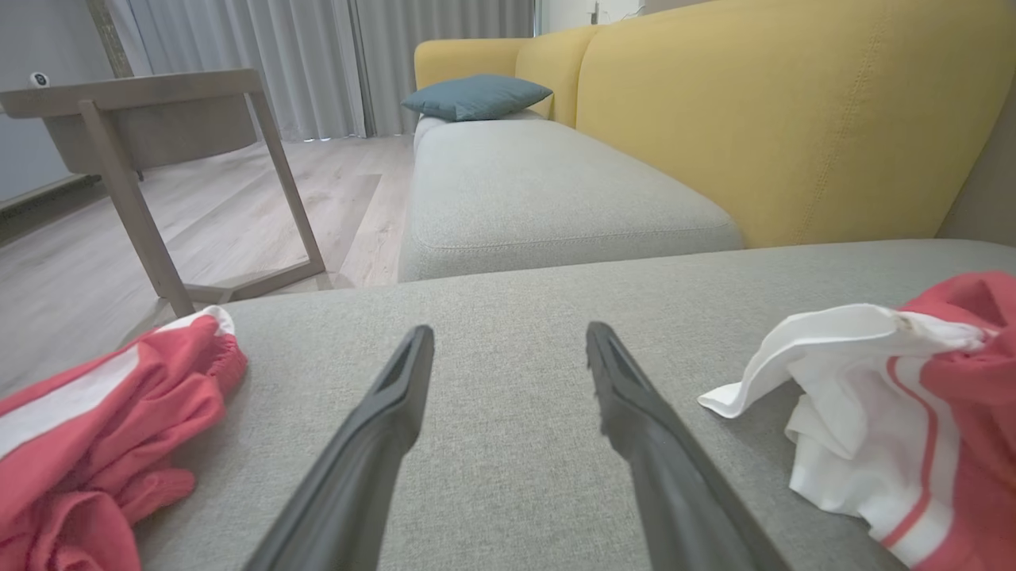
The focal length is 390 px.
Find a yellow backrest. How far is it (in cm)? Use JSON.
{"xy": [794, 104], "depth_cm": 56.7}
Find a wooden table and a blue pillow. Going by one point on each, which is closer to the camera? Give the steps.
Wooden table: pixel (136, 119), depth ≈ 66.4 cm
Blue pillow: pixel (475, 94), depth ≈ 153.8 cm
Compare the depths: 66.4 < 153.8
Closer to the camera: wooden table
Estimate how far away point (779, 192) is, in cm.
61.2
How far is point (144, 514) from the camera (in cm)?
17.6
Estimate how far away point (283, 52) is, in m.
2.991
